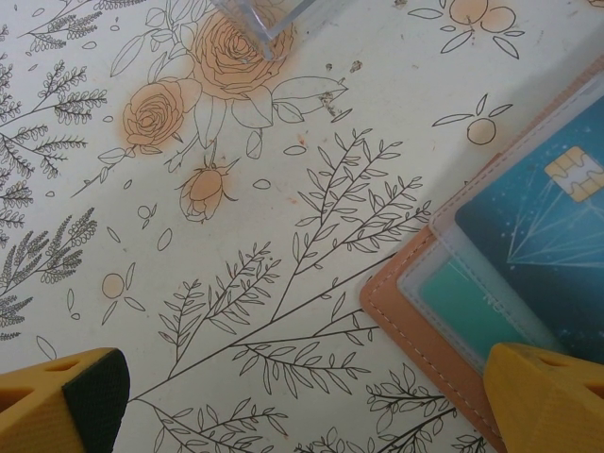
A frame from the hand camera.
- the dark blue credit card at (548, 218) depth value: 91 millimeters.
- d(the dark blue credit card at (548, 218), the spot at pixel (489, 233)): 14 millimeters.
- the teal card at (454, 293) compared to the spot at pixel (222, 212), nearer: The teal card at (454, 293).
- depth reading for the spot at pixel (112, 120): 145 millimeters.
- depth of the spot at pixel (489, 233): 97 millimeters.
